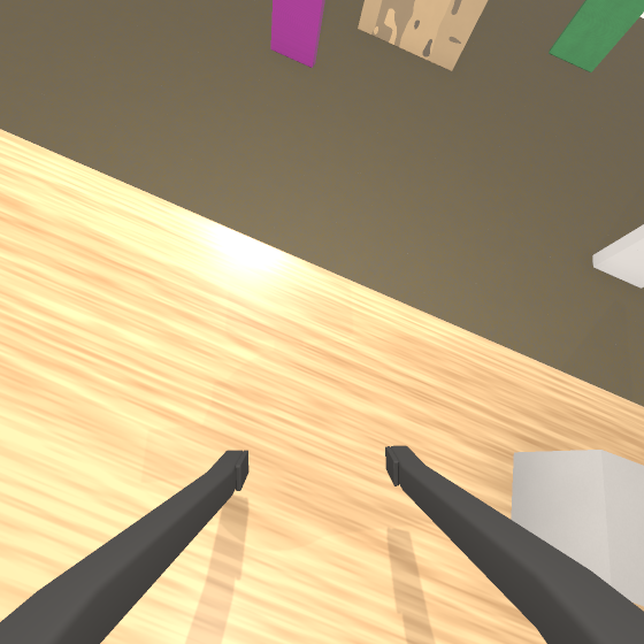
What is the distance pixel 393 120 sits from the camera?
4.948ft

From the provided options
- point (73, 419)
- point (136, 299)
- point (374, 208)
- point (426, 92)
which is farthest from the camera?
point (426, 92)

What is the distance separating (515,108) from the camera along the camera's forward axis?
1.759 m

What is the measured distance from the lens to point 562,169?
1.616m

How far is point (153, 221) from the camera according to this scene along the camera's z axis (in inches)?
7.49

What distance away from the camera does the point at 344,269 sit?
1.120 m

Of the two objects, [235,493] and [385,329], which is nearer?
[235,493]

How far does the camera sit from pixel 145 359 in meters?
0.159

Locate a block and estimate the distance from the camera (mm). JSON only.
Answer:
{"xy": [585, 511], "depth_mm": 129}

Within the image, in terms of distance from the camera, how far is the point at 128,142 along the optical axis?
1.157 meters

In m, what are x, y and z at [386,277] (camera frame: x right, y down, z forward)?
(0.232, -0.158, 1.141)

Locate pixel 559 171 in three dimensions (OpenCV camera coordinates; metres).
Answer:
(1.189, -0.751, 1.602)

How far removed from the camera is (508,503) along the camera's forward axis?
0.166 m

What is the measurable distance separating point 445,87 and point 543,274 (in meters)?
1.153

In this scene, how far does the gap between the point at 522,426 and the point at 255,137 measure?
1419 mm

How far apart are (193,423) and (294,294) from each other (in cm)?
8.7

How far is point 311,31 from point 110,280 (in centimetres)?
177.7
